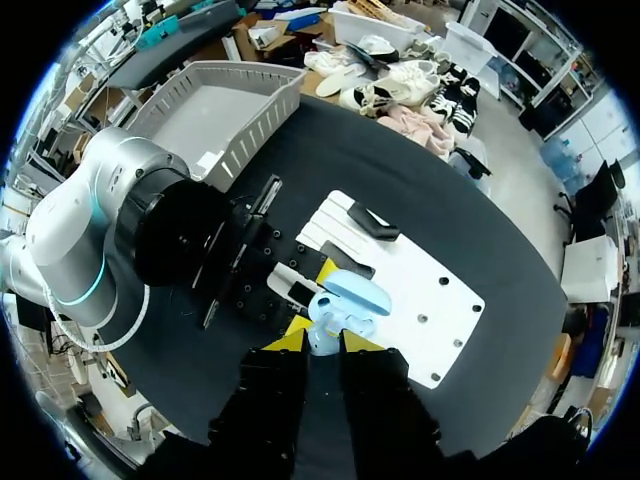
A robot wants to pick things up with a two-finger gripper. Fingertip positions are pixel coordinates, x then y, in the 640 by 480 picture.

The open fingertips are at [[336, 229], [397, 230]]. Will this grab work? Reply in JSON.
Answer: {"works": false, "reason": "slips"}

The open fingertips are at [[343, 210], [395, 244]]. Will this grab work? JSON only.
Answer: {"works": true}

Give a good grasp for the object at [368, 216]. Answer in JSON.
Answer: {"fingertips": [[361, 239], [378, 214]]}

